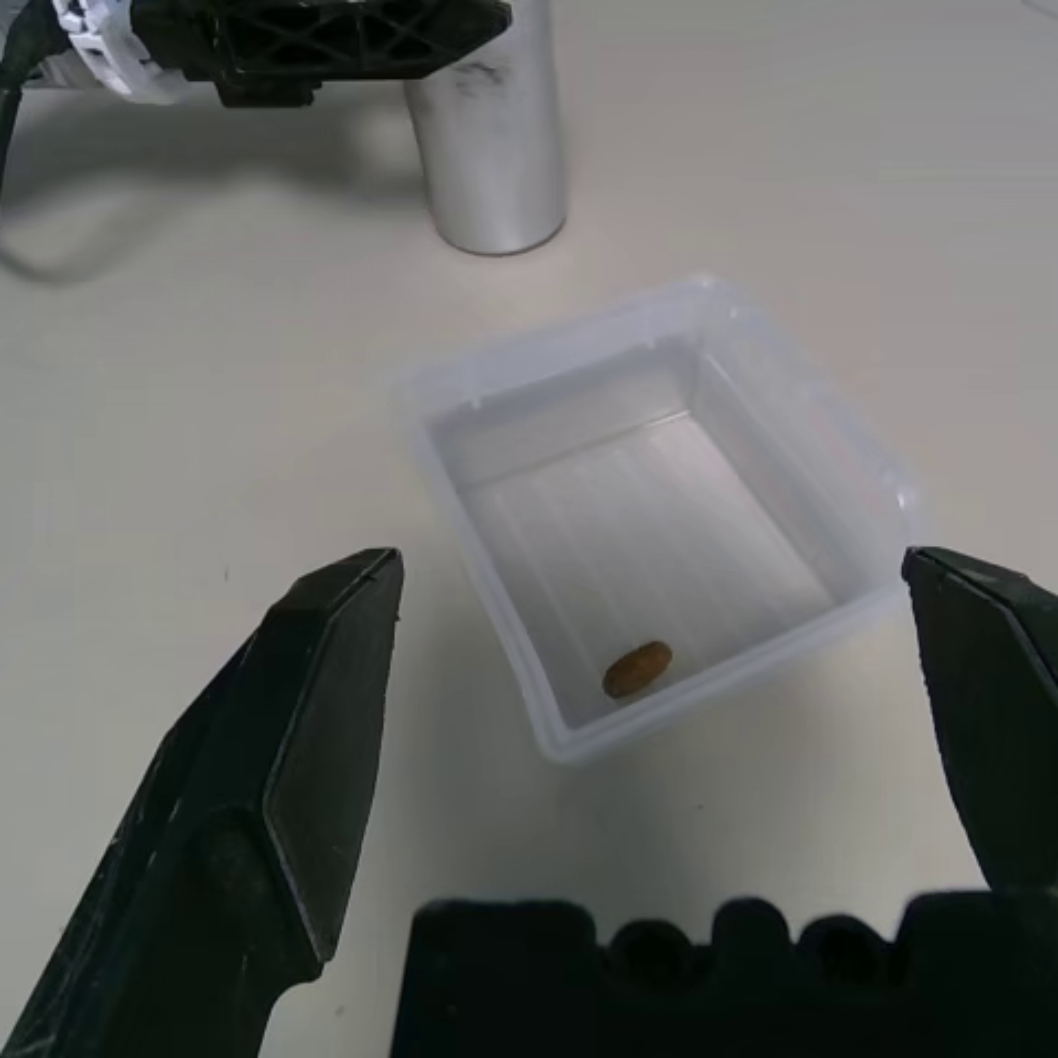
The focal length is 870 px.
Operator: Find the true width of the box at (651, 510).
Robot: Somewhere near 121 mm.
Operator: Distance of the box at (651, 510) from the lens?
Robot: 264 mm from the camera.
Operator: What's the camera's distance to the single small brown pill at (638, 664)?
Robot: I'd estimate 222 mm.
